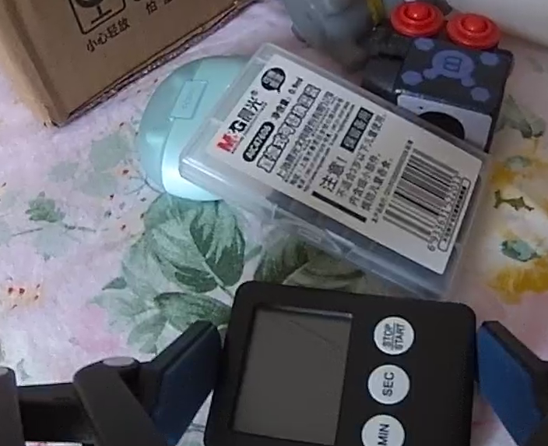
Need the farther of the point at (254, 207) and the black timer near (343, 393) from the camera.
point at (254, 207)

